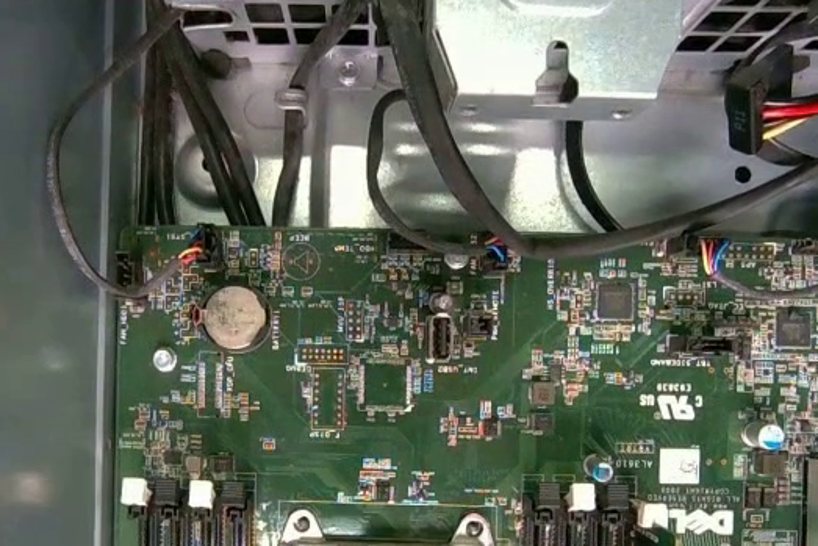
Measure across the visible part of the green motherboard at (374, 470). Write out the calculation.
Physical size ≈ 22.5 cm
Endpoints: (116, 461), (805, 487)
Size in pixels = √((805 - 116)² + (487 - 461)²) = 689 px
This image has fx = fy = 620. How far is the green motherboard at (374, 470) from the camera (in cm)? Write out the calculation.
Distance from the camera = focal length × physical size / size in pixels = 620 × 22.5 / 689 = 20.2 cm
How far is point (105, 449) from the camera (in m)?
0.198
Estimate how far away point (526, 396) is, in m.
0.201
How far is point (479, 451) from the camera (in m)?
0.201
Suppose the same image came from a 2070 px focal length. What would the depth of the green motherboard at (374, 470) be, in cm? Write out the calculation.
Distance from the camera = focal length × physical size / size in pixels = 2070 × 22.5 / 689 = 67.6 cm
